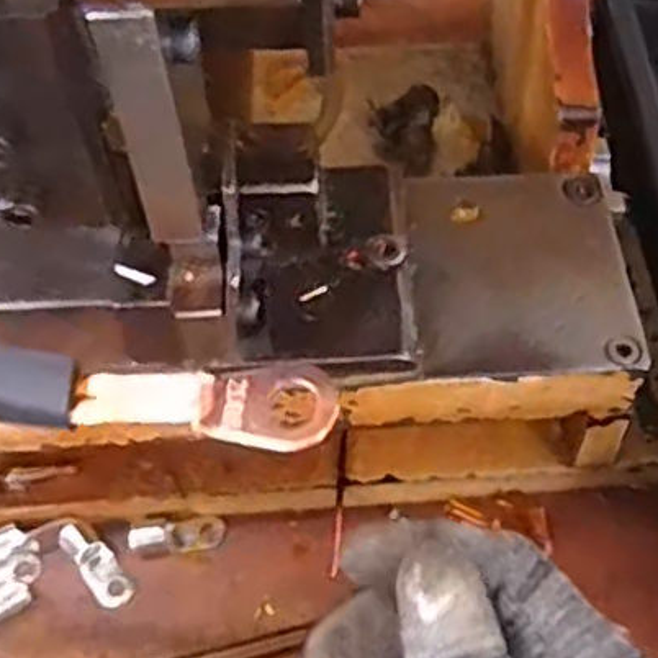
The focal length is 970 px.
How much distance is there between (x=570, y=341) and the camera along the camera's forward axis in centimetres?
30.0

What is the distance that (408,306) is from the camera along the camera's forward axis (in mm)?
303

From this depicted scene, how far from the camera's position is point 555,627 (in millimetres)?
221

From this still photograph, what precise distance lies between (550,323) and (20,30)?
181 millimetres

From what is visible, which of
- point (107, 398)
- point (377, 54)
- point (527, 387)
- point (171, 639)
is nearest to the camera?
point (107, 398)

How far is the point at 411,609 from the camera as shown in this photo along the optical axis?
215 mm

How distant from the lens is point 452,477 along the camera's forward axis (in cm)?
35.3

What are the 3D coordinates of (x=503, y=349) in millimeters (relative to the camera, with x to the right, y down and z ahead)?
(55, 6, 301)

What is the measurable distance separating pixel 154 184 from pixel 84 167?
0.016 metres

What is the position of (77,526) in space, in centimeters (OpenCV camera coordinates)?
(-8.7, 6.9, 35.6)

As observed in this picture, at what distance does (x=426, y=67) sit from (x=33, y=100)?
0.309 metres

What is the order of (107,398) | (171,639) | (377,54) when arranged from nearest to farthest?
1. (107,398)
2. (171,639)
3. (377,54)

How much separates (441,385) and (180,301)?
0.084 m

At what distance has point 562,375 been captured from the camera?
0.970 ft

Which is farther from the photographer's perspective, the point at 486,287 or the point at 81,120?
the point at 486,287

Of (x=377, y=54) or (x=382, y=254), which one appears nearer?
(x=382, y=254)

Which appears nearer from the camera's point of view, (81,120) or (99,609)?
(81,120)

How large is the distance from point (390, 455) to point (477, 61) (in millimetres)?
223

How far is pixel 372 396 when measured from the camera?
0.302 metres

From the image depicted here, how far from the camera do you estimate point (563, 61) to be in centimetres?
34.2

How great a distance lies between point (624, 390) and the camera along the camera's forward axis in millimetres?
307

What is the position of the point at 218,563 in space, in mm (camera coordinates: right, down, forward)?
(-38, 82, 352)

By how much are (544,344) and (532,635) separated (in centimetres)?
10.3
